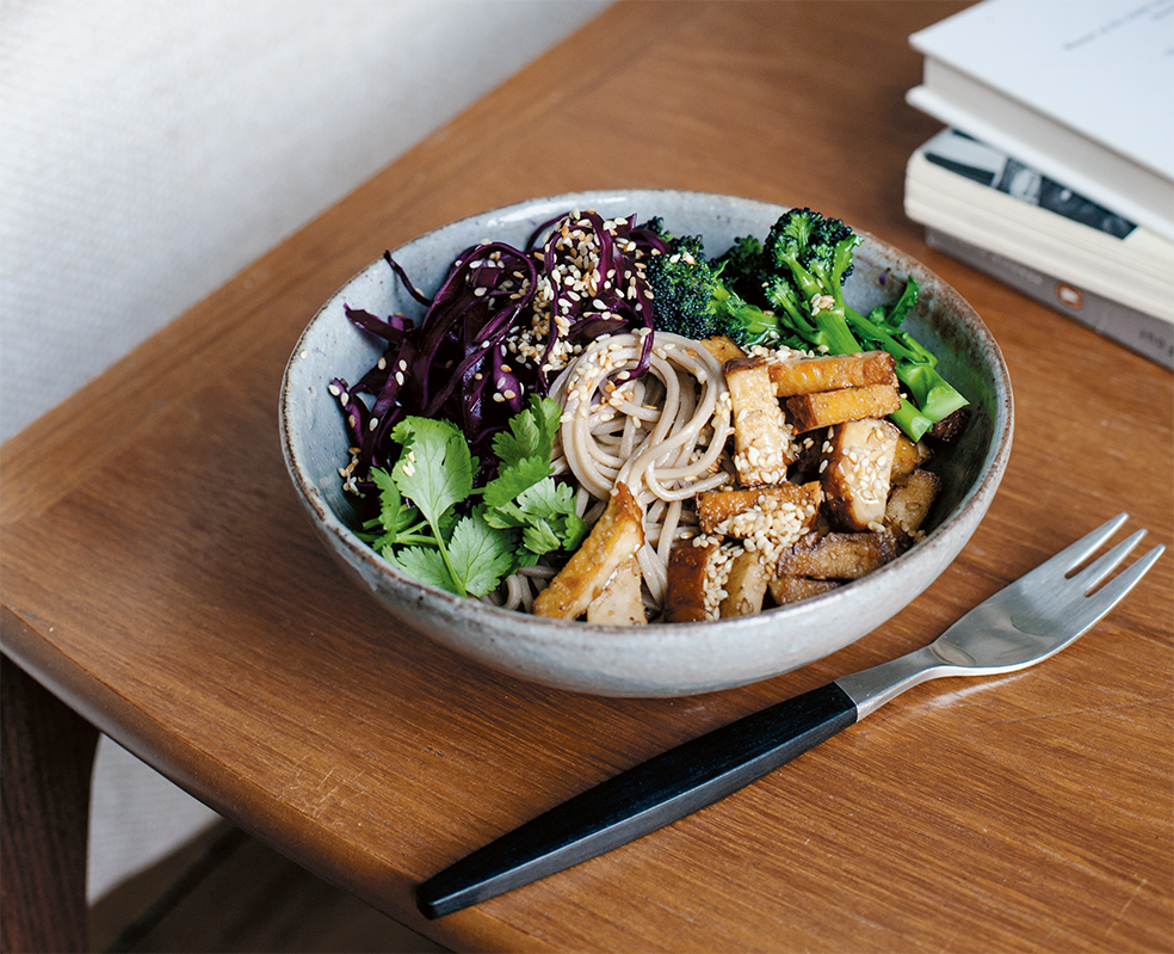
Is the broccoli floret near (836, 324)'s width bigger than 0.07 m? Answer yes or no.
No.
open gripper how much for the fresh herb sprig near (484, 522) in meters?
0.041
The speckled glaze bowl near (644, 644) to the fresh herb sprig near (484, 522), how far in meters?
0.063
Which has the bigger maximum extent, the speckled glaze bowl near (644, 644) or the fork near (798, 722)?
fork
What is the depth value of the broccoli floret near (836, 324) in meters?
0.392
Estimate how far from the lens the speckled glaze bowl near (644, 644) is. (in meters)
0.315
